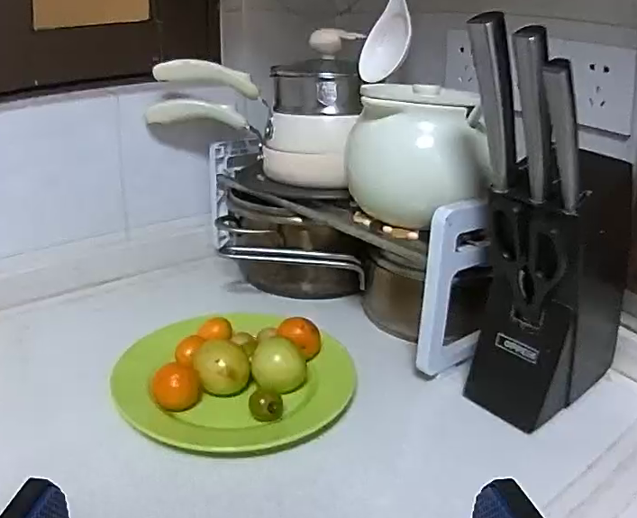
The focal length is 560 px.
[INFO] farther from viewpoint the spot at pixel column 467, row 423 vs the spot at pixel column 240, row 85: The spot at pixel column 240, row 85.
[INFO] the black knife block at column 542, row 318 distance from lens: 426 millimetres.
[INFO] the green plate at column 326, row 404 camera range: 451 millimetres.
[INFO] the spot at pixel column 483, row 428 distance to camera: 450 millimetres.
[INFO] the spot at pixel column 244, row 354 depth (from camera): 474 millimetres.
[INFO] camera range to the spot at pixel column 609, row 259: 420 millimetres.
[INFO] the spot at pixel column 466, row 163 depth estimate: 474 millimetres.
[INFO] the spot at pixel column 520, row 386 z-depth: 443 millimetres.
